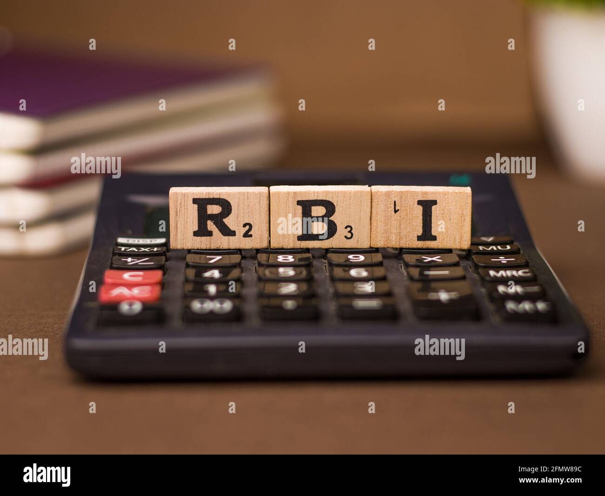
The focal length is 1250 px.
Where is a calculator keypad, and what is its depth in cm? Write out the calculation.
Position in the image: (341, 276)
Opposite edges: (102, 287), (544, 290)
Apparent size = √((544 - 102)² + (290 - 287)²) = 442 px
Real size ≈ 11.8 cm
Distance = focal length × real size / apparent size = 1250 × 11.8 / 442 = 33.4 cm
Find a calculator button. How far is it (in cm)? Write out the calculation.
Position in the image: (441, 293)
Opposite edges: (409, 292), (472, 293)
Apparent size = √((472 - 409)² + (293 - 292)²) = 63 px
Real size ≈ 1.6 cm
Distance = focal length × real size / apparent size = 1250 × 1.6 / 63 = 31.7 cm
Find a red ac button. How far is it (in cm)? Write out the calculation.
Position in the image: (128, 293)
Opposite edges: (98, 294), (161, 292)
Apparent size = √((161 - 98)² + (294 - 292)²) = 63 px
Real size ≈ 1.6 cm
Distance = focal length × real size / apparent size = 1250 × 1.6 / 63 = 31.7 cm
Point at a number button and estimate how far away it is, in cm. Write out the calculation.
Position in the image: (131, 313)
Opposite edges: (98, 315), (163, 311)
Apparent size = √((163 - 98)² + (315 - 311)²) = 65 px
Real size ≈ 1.6 cm
Distance = focal length × real size / apparent size = 1250 × 1.6 / 65 = 30.8 cm
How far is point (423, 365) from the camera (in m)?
0.318
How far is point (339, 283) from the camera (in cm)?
33.5
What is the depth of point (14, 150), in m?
0.428
